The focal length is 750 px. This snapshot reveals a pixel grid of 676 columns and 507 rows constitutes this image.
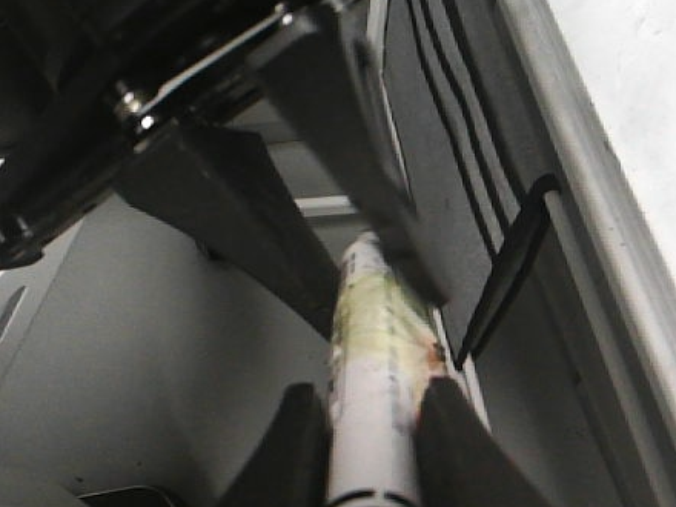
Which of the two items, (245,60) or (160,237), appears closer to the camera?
(245,60)

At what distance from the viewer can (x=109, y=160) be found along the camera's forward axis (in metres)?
0.185

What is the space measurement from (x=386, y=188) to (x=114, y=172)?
0.068 meters

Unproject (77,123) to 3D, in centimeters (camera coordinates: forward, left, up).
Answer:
(17.7, 6.0, 3.0)

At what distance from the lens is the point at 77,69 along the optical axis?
17.4 cm

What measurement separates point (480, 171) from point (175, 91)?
17.05 inches

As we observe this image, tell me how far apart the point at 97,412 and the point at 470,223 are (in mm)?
797

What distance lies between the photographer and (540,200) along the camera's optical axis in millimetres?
475

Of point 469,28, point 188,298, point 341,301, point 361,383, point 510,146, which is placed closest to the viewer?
point 361,383

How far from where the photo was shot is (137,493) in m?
1.029

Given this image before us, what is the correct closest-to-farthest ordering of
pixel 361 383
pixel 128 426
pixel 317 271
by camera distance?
pixel 361 383
pixel 317 271
pixel 128 426

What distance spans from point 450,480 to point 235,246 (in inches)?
3.99

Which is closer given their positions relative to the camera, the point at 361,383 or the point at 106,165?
the point at 361,383

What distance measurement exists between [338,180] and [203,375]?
3.602 ft

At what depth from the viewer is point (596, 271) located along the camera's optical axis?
1.077 ft

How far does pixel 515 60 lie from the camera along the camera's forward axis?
0.400 m

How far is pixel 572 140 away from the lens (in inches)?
13.27

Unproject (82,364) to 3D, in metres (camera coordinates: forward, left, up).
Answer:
(1.237, 0.409, -0.178)

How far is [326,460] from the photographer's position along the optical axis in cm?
9.8

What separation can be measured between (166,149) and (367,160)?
4.4cm

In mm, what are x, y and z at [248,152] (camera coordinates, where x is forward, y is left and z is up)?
(200, 24, 27)

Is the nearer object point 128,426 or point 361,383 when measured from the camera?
point 361,383

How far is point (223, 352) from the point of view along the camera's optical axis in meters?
1.245
